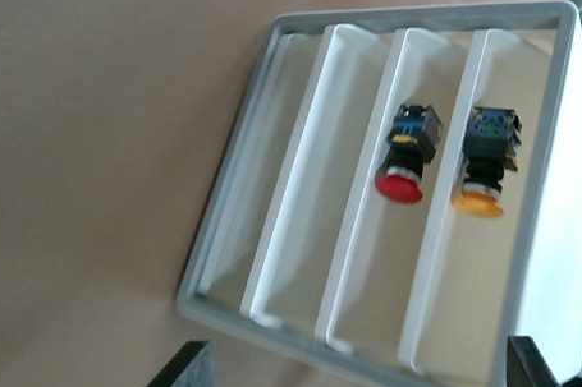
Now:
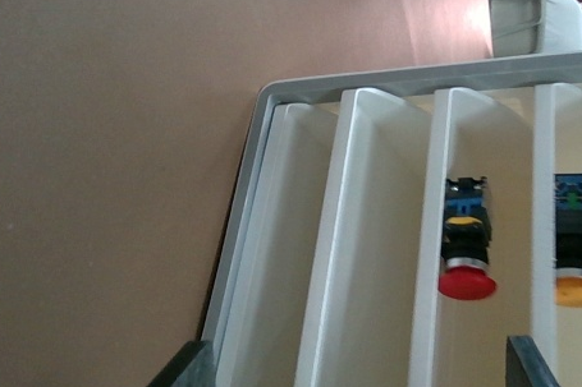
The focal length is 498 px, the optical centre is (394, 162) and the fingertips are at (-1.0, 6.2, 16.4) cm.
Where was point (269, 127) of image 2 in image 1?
[273, 52]
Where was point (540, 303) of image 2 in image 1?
[435, 206]
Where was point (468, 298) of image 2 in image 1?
[399, 201]
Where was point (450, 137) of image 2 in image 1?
[408, 69]
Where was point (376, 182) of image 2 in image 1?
[351, 103]
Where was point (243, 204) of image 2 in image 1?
[246, 112]
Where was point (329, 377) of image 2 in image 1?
[289, 254]
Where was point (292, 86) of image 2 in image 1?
[295, 19]
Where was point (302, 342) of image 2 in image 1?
[267, 220]
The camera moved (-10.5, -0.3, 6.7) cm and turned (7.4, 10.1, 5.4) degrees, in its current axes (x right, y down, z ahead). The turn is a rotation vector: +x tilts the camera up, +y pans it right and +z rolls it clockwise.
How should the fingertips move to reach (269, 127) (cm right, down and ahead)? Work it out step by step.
Match in image 1: (273, 52)
Lens distortion: small
With the camera's turn undone = (273, 52) rotated by (-7.4, -10.1, -5.4) degrees = (171, 130)
Disparity in x = 171 − 269 = -98 px
Pixels from centre = 171 − 394 = -223 px
Depth = (focal length × move right − pixels from centre × move ahead) / disparity = (498 × (-10.5) − (-223) × 6.7) / (-98) = (-5229 − (-1494.1)) / (-98) = -3734.9 / (-98) = 38.1 cm
Right of the camera = (x − centre x) × depth / focal length = (269 − 394) × 38.1 / 498 = -9.6 cm
Down from the camera = (y − centre y) × depth / focal length = (127 − 162) × 38.1 / 498 = -2.7 cm
From the fingertips = (right, down, depth) − fingertips = (-9.6, -2.7, 38.1) − (-1.0, 6.2, 16.4) = (-8.6, -8.9, 21.7) cm
Between the fingers? no
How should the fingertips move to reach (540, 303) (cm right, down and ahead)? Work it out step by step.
Match in image 1: (435, 206)
Lens distortion: small
With the camera's turn undone = (435, 206) rotated by (-7.4, -10.1, -5.4) degrees = (354, 272)
Disparity in x = 354 − 540 = -186 px
Pixels from centre = 354 − 394 = -40 px
Depth = (focal length × move right − pixels from centre × move ahead) / disparity = (498 × (-10.5) − (-40) × 6.7) / (-186) = (-5229 − (-268)) / (-186) = -4961 / (-186) = 26.7 cm
Right of the camera = (x − centre x) × depth / focal length = (540 − 394) × 26.7 / 498 = 7.8 cm
Down from the camera = (y − centre y) × depth / focal length = (303 − 162) × 26.7 / 498 = 7.6 cm
From the fingertips = (right, down, depth) − fingertips = (7.8, 7.6, 26.7) − (-1.0, 6.2, 16.4) = (8.8, 1.4, 10.3) cm
Between the fingers? no
